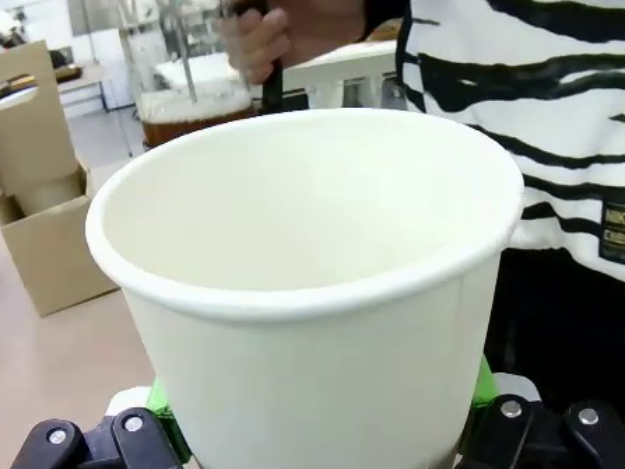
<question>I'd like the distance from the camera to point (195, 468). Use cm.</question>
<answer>It's roughly 25.6 cm from the lens.</answer>
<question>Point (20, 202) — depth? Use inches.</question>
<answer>The camera is 18.2 in from point (20, 202).</answer>
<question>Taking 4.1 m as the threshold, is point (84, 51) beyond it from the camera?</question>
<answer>yes</answer>
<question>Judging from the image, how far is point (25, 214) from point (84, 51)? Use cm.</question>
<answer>I'd say 606.3 cm.</answer>
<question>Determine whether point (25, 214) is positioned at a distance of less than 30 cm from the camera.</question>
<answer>no</answer>
